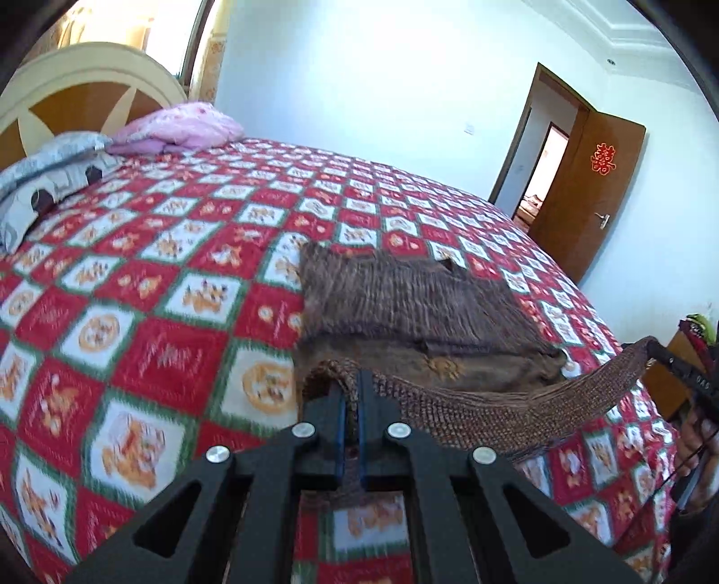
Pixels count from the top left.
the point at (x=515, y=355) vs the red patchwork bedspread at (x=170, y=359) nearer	the red patchwork bedspread at (x=170, y=359)
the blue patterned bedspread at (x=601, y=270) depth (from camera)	not in the image
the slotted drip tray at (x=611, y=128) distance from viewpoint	can't see any slotted drip tray
